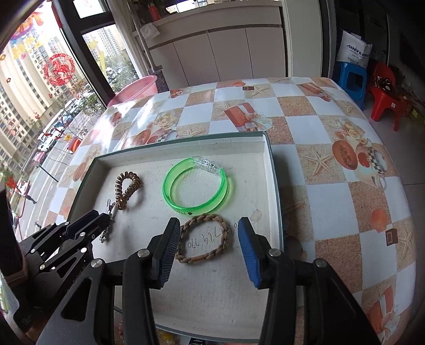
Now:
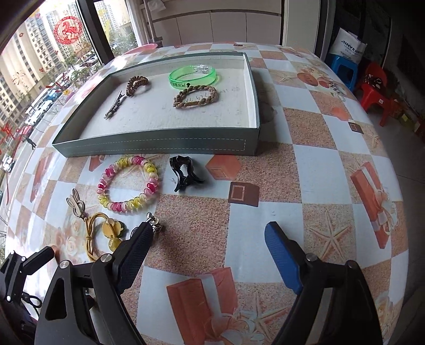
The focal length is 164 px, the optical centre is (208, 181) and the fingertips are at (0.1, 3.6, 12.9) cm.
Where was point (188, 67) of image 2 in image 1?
[188, 160]
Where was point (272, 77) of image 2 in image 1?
[303, 168]
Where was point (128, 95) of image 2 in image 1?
[119, 208]
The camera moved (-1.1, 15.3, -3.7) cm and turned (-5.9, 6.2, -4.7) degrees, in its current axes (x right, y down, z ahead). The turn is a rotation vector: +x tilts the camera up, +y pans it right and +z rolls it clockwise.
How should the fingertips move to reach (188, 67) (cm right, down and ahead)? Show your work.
Match in image 1: (188, 160)
Lens distortion: too large to triangulate
Estimated depth: about 23.5 cm
Right of the camera: about -3.5 cm
Down from the camera: about -20.1 cm
Offset = (right, down, depth) - fingertips = (-3.5, -20.1, 23.5) - (0.1, 3.6, 12.9) = (-3.6, -23.7, 10.6) cm
Would closing now pinch that exact spot? no
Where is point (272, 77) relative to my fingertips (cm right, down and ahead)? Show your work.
Match in image 1: (303, 168)
Lens distortion: too large to triangulate
Estimated depth: about 22.4 cm
Right of the camera: about 11.0 cm
Down from the camera: about -17.8 cm
Offset = (right, down, depth) - fingertips = (11.0, -17.8, 22.4) - (0.1, 3.6, 12.9) = (10.9, -21.4, 9.5) cm
Would closing now pinch that exact spot? no
